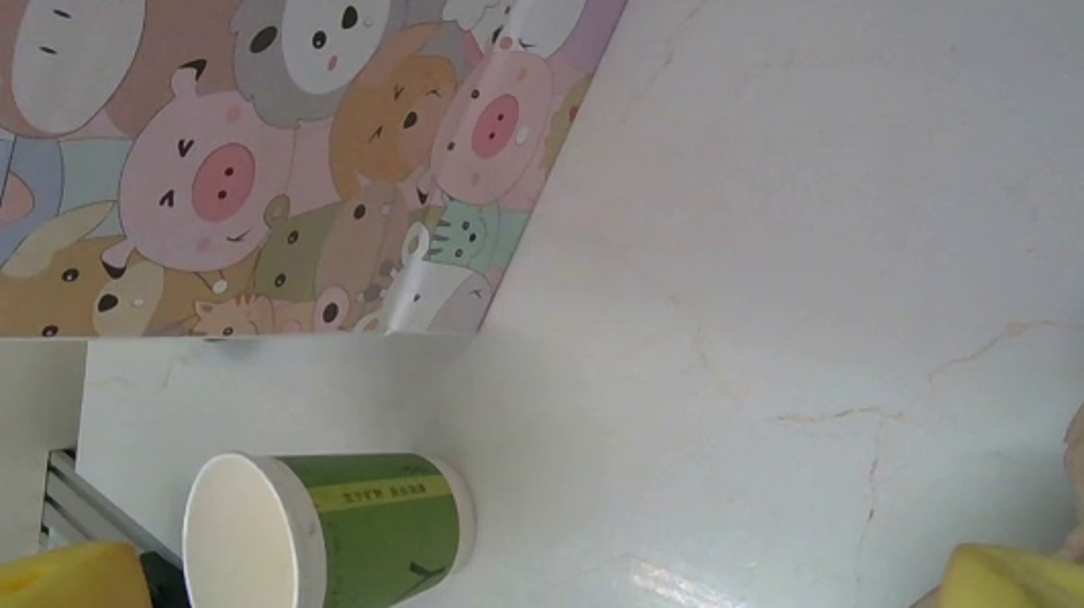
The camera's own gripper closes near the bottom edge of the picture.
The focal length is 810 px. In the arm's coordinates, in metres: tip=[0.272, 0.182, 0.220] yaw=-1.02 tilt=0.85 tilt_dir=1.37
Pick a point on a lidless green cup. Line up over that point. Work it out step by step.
Lidless green cup: pixel (341, 553)
Going straight down, the gripper lands at: (958, 441)
Gap right in the image ≈ -0.203 m
Gap up in the image ≈ -0.053 m
Image right, in the arm's axes = (cos(yaw), sin(yaw)) = (cos(-1.02), sin(-1.02)) = (0.523, -0.852)
Image up, in the arm's axes = (-sin(yaw), cos(yaw)) = (0.852, 0.523)
Move = gap right × image right + gap up × image up = -0.203 × (0.523, -0.852) + (-0.053) × (0.852, 0.523) = (-0.151, 0.145) m
Goal = tip + move = (0.272, 0.182) + (-0.151, 0.145) = (0.121, 0.327) m
Length of the move = √((-0.151)² + 0.145²) = 0.209 m
Lined up before moving (within 0.02 m)? 0.209 ≥ 0.02, so no
